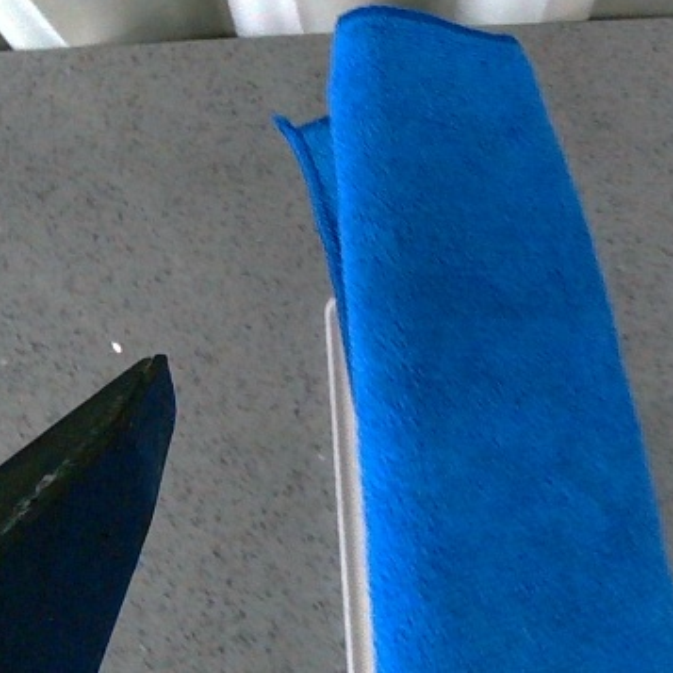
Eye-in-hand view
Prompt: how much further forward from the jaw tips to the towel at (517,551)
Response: 5.4 cm.

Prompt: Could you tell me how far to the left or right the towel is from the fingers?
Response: Right 2.2 cm.

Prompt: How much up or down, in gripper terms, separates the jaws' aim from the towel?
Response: Down 10.5 cm.

